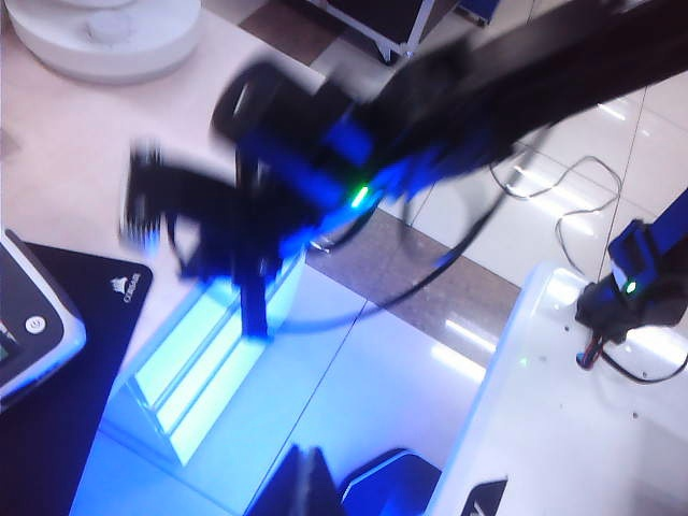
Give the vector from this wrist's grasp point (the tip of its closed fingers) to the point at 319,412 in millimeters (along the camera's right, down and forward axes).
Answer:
(-70, 327, 1069)

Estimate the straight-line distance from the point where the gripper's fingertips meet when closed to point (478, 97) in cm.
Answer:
21.4

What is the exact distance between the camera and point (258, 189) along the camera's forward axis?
12.87 inches

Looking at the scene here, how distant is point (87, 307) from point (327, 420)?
825mm

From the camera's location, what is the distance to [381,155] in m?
0.28

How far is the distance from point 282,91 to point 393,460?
3.262 feet

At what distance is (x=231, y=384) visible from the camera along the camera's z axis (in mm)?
1029

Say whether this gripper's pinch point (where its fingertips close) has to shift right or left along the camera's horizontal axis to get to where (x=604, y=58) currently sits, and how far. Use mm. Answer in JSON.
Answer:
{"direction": "right", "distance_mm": 132}

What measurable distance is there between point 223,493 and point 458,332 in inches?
28.06

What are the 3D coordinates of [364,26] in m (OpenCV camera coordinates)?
(0.042, -0.830, 1.744)

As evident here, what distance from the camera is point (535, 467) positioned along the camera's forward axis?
44.5cm

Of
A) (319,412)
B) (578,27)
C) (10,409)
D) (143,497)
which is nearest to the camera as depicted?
(578,27)

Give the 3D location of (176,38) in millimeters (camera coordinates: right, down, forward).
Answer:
(-198, -248, 551)

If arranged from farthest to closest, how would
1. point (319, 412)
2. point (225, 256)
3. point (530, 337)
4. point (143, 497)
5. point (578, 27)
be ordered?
point (319, 412) → point (143, 497) → point (530, 337) → point (225, 256) → point (578, 27)

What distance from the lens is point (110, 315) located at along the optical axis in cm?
42.8

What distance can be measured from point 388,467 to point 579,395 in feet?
2.24

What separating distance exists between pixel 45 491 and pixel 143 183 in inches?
9.55

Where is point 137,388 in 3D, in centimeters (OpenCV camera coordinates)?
(-22.4, 13.4, 50.8)

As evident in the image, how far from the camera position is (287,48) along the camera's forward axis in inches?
69.59

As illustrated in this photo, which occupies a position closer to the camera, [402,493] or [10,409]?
[10,409]

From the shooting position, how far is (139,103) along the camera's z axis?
0.55m

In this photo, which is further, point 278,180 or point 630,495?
point 630,495

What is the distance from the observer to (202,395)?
0.81m

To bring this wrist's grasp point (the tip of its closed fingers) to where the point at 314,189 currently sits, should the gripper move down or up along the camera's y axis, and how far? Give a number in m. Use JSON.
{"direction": "up", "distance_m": 0.080}

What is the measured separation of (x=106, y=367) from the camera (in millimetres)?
406

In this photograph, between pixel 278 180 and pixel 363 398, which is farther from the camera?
pixel 363 398

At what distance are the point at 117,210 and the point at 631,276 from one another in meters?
0.49
